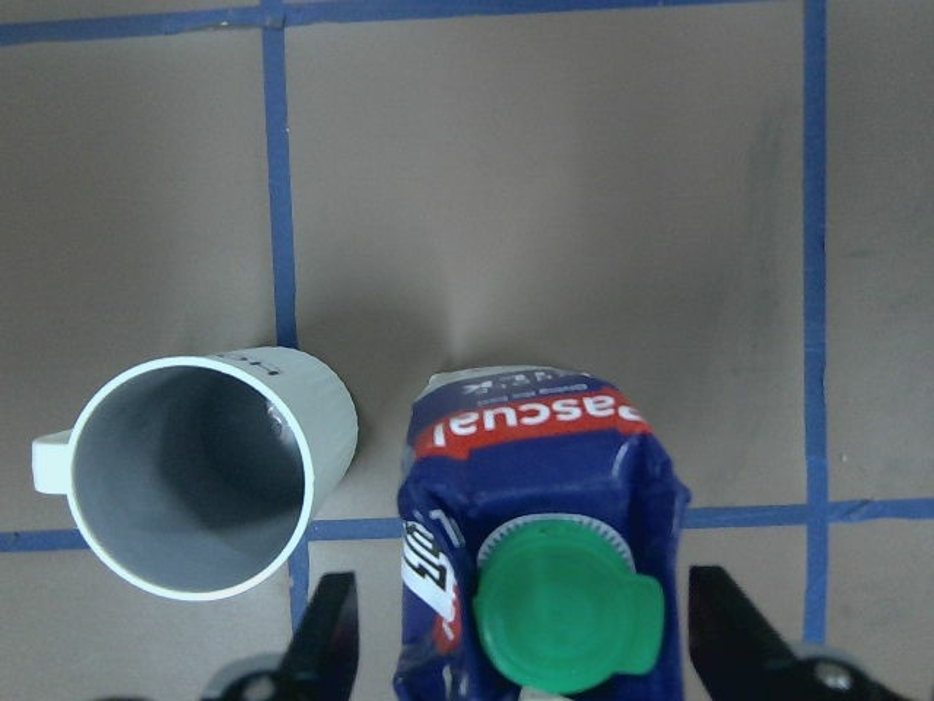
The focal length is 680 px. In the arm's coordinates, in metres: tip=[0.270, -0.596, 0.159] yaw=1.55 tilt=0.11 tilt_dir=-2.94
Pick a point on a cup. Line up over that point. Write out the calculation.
Cup: at (196, 468)
Where the gripper would land: (519, 595)
Offset right in the image ~ -0.140 m
Offset up in the image ~ 0.008 m
Image right, in the arm's axes = (cos(yaw), sin(yaw)) = (cos(1.55), sin(1.55)) = (0.021, 1.000)
Image up, in the arm's axes = (-sin(yaw), cos(yaw)) = (-1.000, 0.021)
Move = offset right * image right + offset up * image up = -0.140 * (0.021, 1.000) + 0.008 * (-1.000, 0.021) = (-0.011, -0.140) m
Target = tip + move = (0.270, -0.596) + (-0.011, -0.140) = (0.259, -0.736) m
Length of the move = sqrt((-0.011)**2 + (-0.140)**2) = 0.140 m
Already lined up (within 0.02 m)? 0.140 >= 0.02, so no
